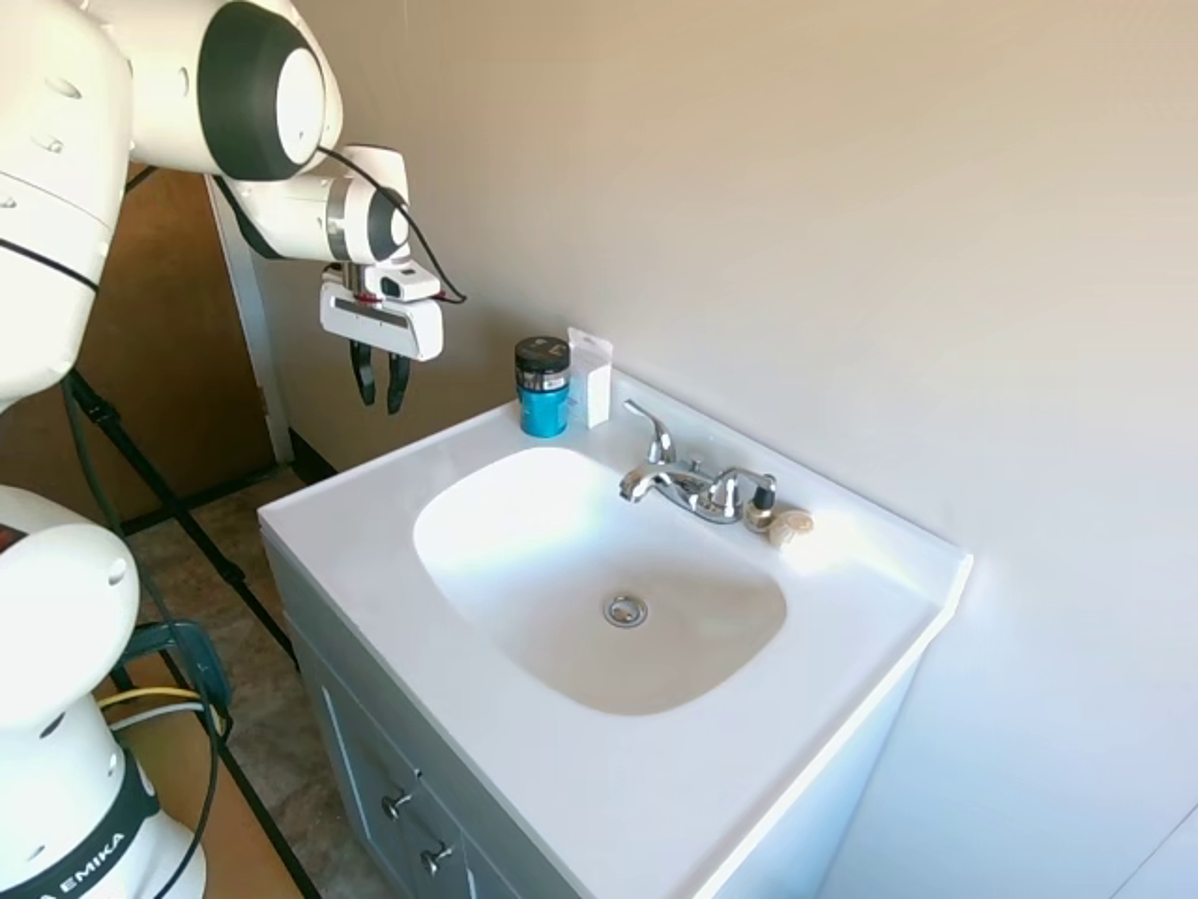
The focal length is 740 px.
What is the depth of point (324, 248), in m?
0.833
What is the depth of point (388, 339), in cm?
97.8
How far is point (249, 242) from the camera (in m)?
0.828
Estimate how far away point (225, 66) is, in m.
0.417
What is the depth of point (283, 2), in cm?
52.9
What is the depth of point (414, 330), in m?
0.939
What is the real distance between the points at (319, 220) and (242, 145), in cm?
39.3
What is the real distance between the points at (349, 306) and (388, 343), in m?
0.083
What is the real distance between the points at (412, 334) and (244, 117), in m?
0.523
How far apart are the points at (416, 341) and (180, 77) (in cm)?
53.5
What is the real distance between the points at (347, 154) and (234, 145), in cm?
47.5
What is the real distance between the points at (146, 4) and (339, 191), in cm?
40.5
